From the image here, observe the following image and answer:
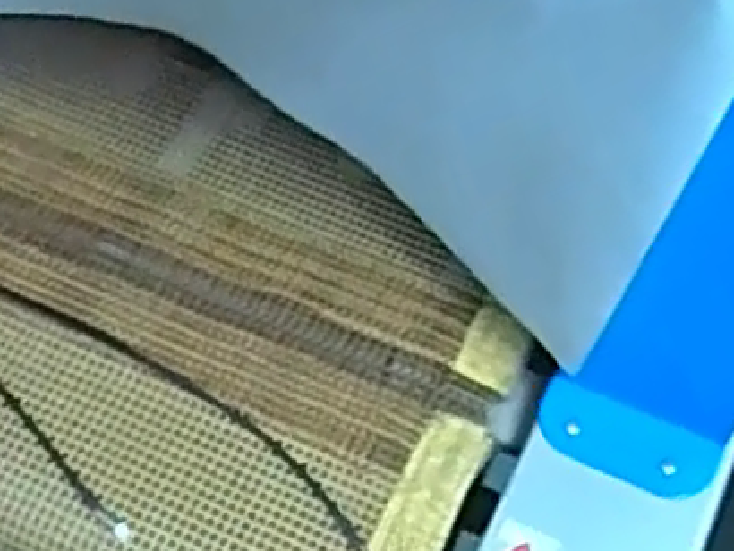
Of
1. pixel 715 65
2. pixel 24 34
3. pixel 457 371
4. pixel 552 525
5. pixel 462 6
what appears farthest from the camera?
pixel 24 34

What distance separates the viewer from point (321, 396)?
561 millimetres

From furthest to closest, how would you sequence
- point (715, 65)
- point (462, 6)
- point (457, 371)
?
1. point (457, 371)
2. point (462, 6)
3. point (715, 65)

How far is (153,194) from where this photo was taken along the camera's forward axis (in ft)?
2.055

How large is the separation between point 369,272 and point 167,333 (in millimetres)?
104

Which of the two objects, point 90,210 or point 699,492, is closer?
point 699,492

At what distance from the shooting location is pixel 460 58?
0.495 metres

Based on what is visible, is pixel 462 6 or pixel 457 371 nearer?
pixel 462 6

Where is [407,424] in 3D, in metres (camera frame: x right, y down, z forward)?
(0.018, 0.068, 0.554)

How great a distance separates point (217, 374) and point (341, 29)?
168 mm

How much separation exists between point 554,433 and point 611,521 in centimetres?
4.7

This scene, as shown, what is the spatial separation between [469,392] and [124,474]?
0.539ft

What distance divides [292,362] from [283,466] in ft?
0.178

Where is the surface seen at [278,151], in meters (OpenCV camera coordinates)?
(-0.047, -0.066, 0.647)

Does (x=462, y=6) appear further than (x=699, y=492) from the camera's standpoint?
No

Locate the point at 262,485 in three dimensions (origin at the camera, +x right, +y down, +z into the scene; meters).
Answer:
(-0.046, 0.093, 0.532)

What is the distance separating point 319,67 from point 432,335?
138 mm

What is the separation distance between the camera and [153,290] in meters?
0.591

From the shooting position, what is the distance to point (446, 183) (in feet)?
1.866

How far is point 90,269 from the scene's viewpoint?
0.598 m

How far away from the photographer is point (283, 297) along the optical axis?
590 millimetres

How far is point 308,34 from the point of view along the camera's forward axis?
1.786ft

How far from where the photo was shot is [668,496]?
53.0 cm
